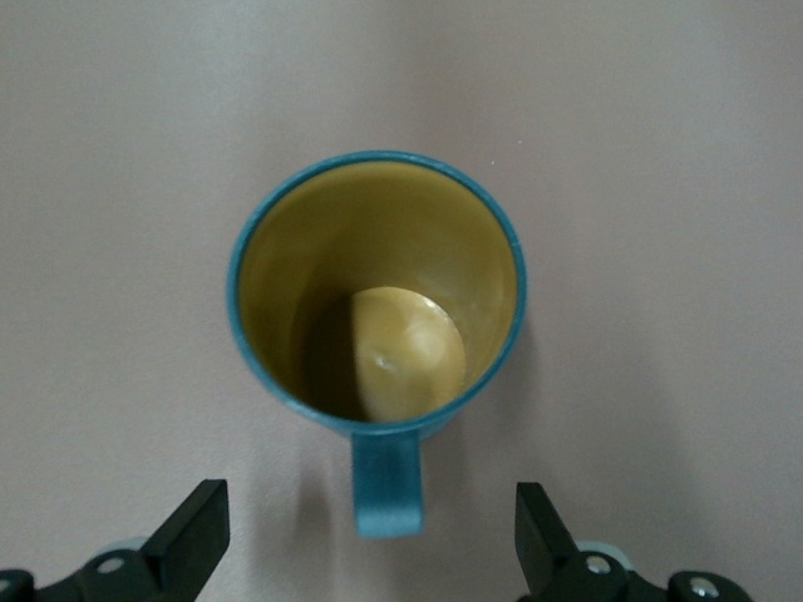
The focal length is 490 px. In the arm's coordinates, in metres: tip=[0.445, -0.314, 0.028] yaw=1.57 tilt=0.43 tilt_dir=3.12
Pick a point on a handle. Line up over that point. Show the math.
Handle: at (387, 484)
Where the gripper would land: (374, 490)
Offset right in the image ≈ 0.005 m
Offset up in the image ≈ 0.002 m
Image right, in the arm's axes = (cos(yaw), sin(yaw)) = (cos(1.57), sin(1.57)) = (0.001, 1.000)
Image up, in the arm's axes = (-sin(yaw), cos(yaw)) = (-1.000, 0.001)
Move = offset right × image right + offset up × image up = 0.005 × (0.001, 1.000) + 0.002 × (-1.000, 0.001) = (-0.002, 0.005) m
Target = tip + move = (0.445, -0.314) + (-0.002, 0.005) = (0.443, -0.309) m
Distance to move = √((-0.002)² + 0.005²) = 0.005 m
Lined up to begin with (within 0.02 m)? 0.005 < 0.02, so yes
